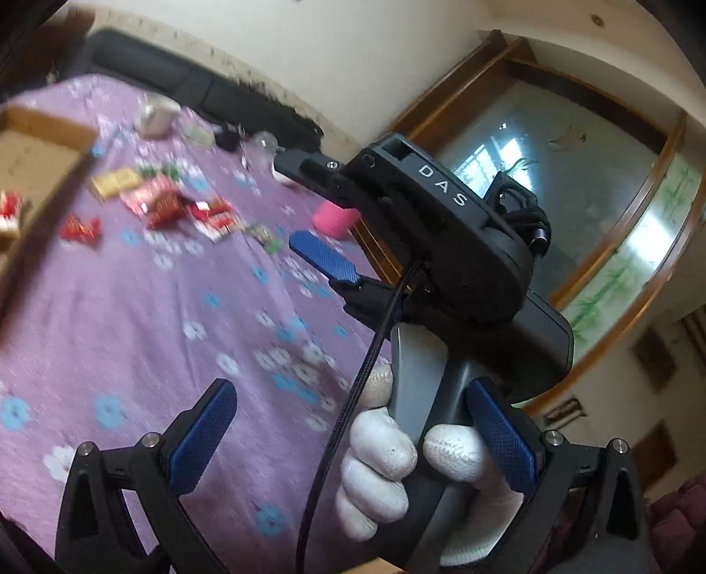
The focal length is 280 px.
estimated depth of the point at (535, 150):
104.7cm
the point at (505, 107) range from camera:
122.4cm
z offset the point at (153, 180) from the point at (320, 418):
3.4cm
depth order the point at (139, 151) vs the point at (239, 333) - farther:
the point at (139, 151)
the point at (198, 247) observed depth:
26.9cm
distance from the point at (535, 150) to the point at (505, 107):
43.2cm
